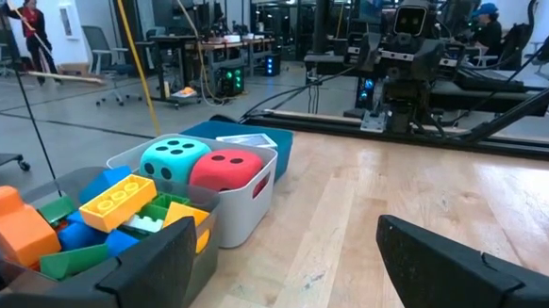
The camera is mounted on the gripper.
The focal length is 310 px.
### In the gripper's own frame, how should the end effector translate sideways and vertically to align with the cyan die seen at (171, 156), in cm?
Left 12.2 centimetres / down 6.1 centimetres.

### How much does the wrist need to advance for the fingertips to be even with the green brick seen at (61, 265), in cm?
About 9.8 centimetres.

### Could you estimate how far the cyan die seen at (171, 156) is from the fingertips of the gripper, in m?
About 0.316 metres.

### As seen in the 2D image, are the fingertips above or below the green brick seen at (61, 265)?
Above.

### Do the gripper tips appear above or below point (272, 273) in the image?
Above.

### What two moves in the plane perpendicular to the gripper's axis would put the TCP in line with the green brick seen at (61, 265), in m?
Left 0.160 metres / down 0.091 metres.

